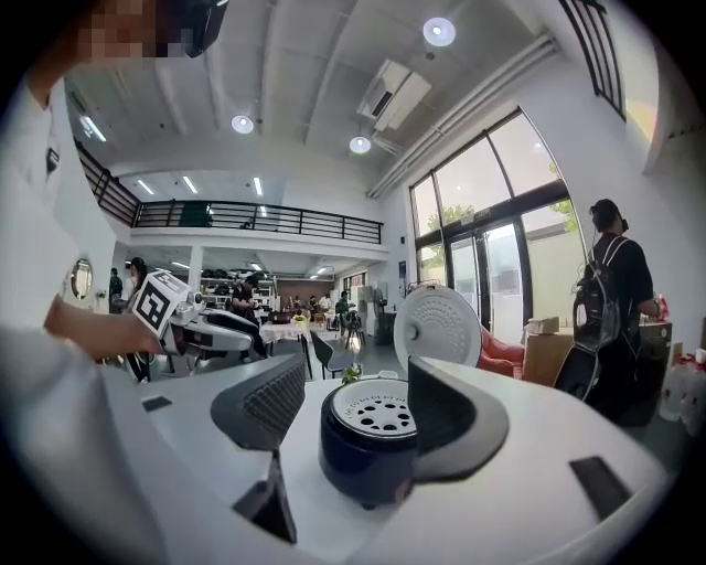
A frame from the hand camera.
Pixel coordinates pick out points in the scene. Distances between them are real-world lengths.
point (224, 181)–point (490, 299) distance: 26 feet
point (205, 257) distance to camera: 14 feet
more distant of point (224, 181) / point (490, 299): point (224, 181)
